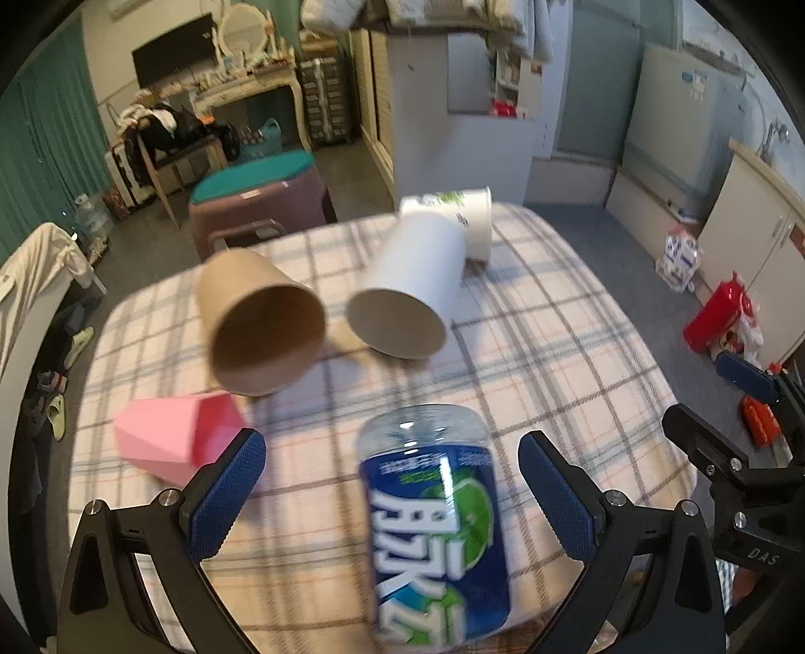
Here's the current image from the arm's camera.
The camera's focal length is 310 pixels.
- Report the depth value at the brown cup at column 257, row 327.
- 9.9 inches.
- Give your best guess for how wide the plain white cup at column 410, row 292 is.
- 2.5 inches.
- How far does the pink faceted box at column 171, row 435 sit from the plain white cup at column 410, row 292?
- 6.4 inches.
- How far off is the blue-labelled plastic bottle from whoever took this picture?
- 4.2 inches.
